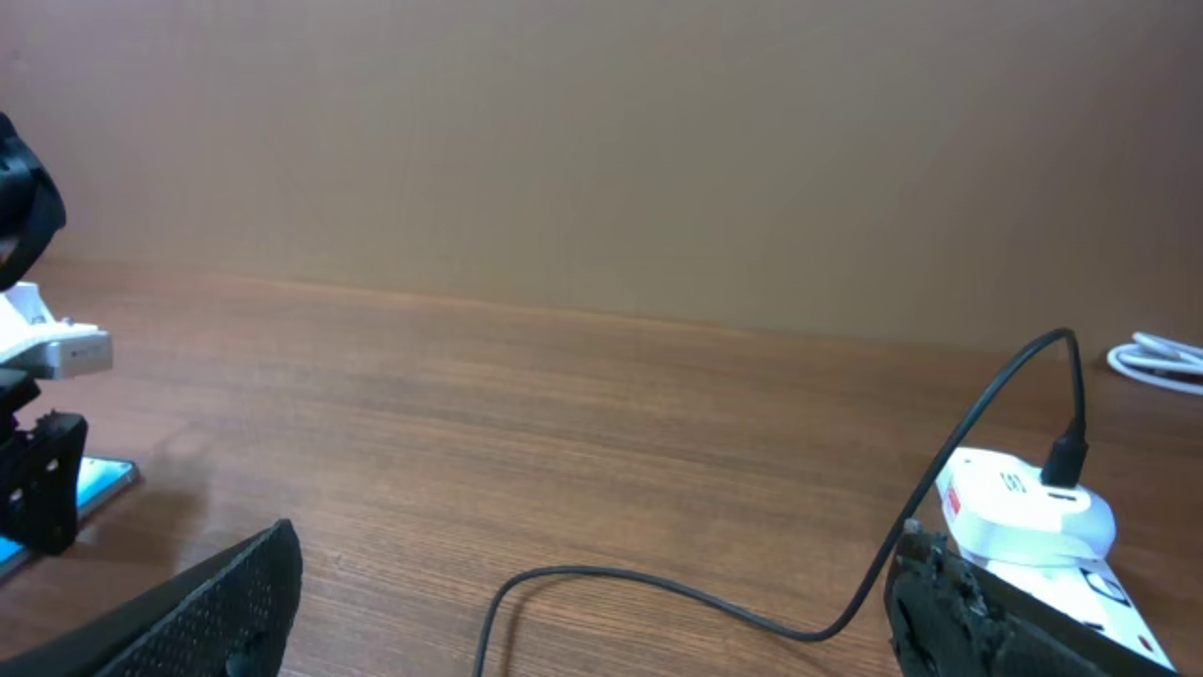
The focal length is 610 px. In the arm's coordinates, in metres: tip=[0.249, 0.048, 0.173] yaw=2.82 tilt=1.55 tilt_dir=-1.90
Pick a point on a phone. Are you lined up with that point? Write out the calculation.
Phone: pixel (106, 472)
Spot straight below the gripper: below the image
Offset right in the image: about -0.315 m
Offset up in the image: about 0.242 m
Image right, in the arm's axes = (cos(yaw), sin(yaw)) = (cos(2.82), sin(2.82)) = (-0.949, 0.316)
Image up, in the arm's axes = (-sin(yaw), cos(yaw)) = (-0.316, -0.949)
Move = offset right * image right + offset up * image up = -0.315 * (-0.949, 0.316) + 0.242 * (-0.316, -0.949) = (0.222, -0.329) m
Target = tip + move = (0.249, 0.048) + (0.222, -0.329) = (0.471, -0.281) m
Length of the move = sqrt(0.222^2 + (-0.329)^2) = 0.397 m
Lined up (within 0.02 m)? 0.397 >= 0.02, so no
